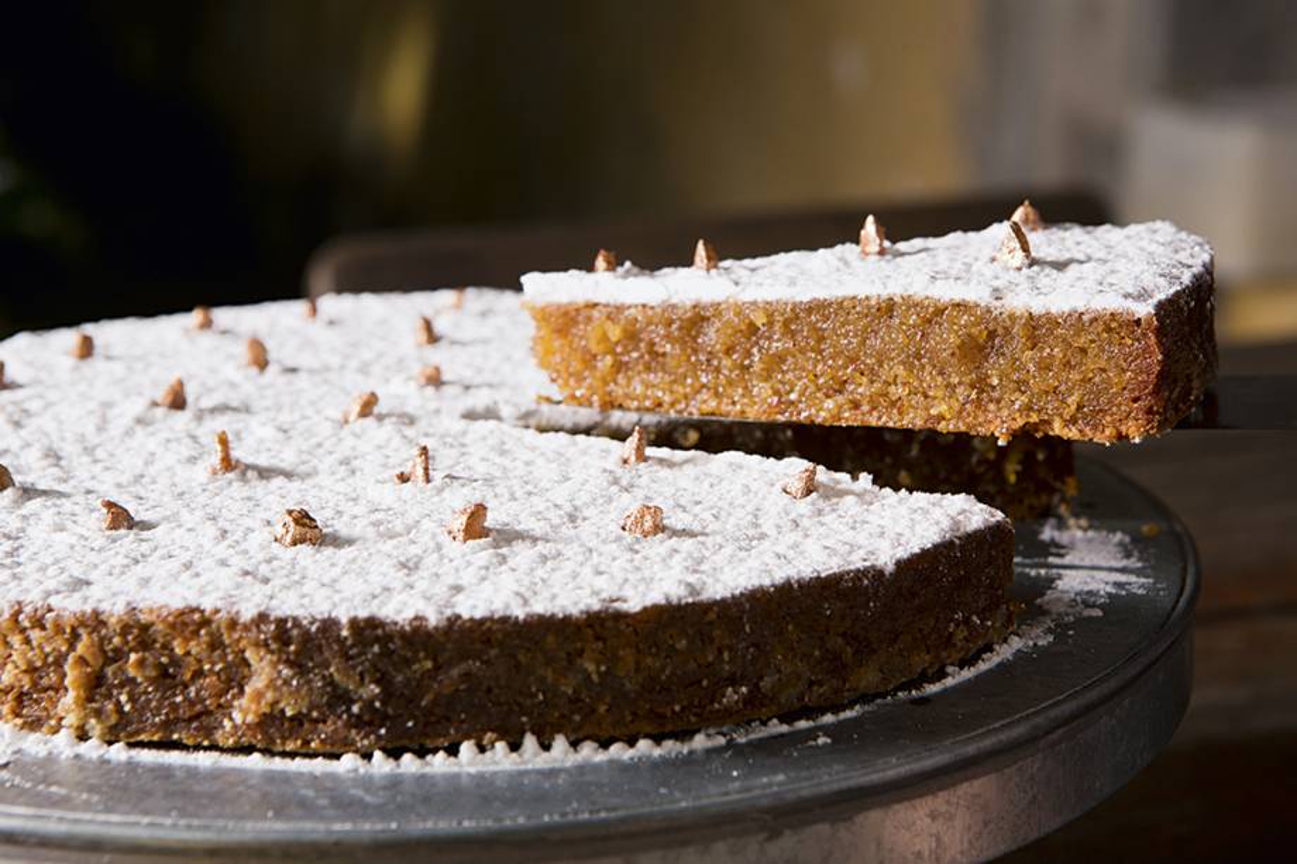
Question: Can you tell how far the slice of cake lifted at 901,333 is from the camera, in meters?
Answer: Around 0.433 meters

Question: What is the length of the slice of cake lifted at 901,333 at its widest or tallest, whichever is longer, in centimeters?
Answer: Around 11.5 centimeters

